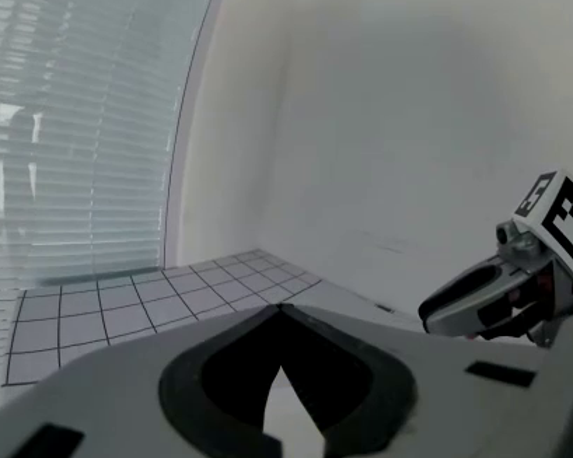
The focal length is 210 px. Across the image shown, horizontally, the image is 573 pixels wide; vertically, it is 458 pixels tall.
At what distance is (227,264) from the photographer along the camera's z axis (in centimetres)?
52.5

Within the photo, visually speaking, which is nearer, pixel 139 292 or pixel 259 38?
pixel 139 292

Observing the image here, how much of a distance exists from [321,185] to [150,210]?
0.406 metres

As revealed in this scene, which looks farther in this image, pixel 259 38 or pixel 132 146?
pixel 259 38

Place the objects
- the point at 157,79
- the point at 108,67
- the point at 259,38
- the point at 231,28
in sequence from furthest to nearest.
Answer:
the point at 259,38 → the point at 231,28 → the point at 157,79 → the point at 108,67

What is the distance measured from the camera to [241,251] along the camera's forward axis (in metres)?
0.606

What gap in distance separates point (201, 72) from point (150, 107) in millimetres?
140

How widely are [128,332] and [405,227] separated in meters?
0.518

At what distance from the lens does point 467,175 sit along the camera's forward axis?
0.327 meters

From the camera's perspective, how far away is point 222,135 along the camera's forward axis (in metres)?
0.459

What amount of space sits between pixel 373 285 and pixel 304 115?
470 mm

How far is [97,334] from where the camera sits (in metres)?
0.218

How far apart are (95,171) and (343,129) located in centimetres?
54.3

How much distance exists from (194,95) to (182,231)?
30.7 cm

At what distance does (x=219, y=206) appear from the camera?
50.9 cm

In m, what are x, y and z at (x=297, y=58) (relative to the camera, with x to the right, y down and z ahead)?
(0.042, -0.524, 0.529)

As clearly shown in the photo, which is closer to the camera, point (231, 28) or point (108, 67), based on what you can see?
point (108, 67)

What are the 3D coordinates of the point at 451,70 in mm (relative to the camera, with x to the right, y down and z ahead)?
(354, -318, 307)

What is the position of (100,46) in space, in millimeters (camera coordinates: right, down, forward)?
(-332, -318, 211)

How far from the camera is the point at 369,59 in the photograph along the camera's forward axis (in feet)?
1.335

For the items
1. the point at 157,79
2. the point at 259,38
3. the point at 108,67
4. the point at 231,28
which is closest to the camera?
the point at 108,67

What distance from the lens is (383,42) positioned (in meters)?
0.378

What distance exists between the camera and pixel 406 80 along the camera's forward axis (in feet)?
1.203
